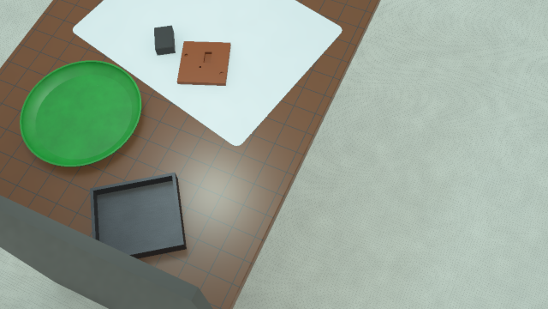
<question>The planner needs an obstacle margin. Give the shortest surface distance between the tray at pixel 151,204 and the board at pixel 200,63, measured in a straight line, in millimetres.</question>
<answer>226 millimeters</answer>
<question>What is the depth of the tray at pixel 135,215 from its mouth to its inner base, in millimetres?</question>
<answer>24 millimeters</answer>
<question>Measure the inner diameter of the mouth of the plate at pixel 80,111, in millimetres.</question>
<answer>255 millimeters</answer>
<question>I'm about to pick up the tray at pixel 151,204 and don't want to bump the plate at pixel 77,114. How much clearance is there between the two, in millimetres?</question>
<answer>57 millimeters</answer>
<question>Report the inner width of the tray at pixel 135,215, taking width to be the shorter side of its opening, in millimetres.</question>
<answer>141 millimeters</answer>
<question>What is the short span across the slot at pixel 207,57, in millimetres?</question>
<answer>16 millimeters</answer>
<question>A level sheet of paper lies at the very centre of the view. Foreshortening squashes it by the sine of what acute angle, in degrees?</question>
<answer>64°</answer>
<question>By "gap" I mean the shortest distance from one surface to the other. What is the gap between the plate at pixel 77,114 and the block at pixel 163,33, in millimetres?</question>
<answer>83 millimeters</answer>
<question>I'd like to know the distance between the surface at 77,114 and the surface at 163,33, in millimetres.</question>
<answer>265 millimeters</answer>
